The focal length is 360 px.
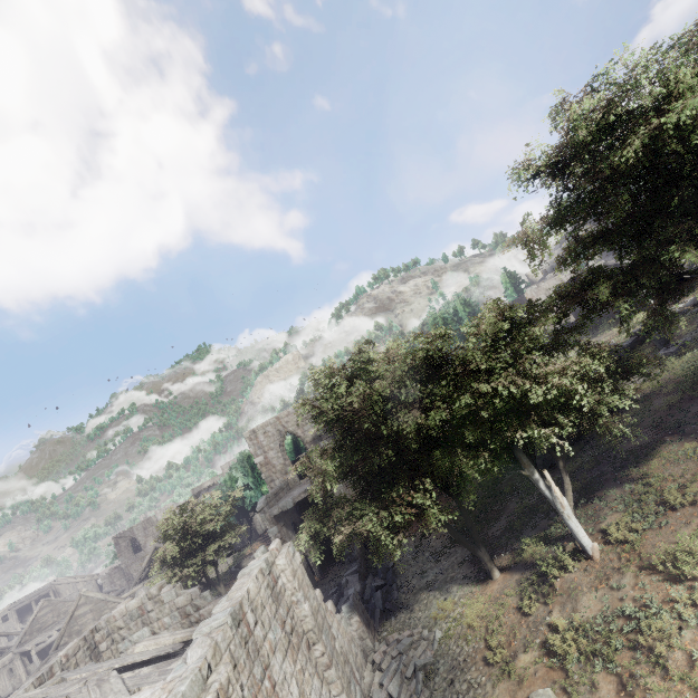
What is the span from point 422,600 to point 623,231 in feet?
55.5

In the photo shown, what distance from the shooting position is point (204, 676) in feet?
21.0

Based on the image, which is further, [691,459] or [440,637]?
[440,637]

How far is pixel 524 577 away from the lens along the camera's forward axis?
41.0ft

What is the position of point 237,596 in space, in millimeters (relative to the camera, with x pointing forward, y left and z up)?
(8731, 2720, -6057)

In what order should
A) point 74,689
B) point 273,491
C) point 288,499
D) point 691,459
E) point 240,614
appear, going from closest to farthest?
point 240,614 → point 74,689 → point 691,459 → point 288,499 → point 273,491

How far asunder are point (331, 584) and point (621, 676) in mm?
17069

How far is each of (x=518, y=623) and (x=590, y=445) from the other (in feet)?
32.9

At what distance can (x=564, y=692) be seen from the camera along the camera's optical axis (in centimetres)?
829

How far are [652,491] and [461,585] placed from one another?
8.07 metres

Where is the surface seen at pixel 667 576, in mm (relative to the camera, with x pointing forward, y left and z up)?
(8939, -7980, -5732)

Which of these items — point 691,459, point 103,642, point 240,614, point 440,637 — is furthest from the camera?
point 103,642

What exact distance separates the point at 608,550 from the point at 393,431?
23.5ft

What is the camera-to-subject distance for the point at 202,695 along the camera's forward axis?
606 cm

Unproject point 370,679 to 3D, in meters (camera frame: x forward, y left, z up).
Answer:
(12.64, -0.75, -11.69)

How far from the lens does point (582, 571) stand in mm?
10657

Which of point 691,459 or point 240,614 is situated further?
point 691,459

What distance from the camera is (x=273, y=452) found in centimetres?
2667

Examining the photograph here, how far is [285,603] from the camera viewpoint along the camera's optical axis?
10.3 metres

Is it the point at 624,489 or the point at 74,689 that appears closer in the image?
the point at 74,689

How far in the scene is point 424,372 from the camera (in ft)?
44.1

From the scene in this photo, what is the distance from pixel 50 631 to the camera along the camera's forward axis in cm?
3992

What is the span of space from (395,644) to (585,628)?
736cm
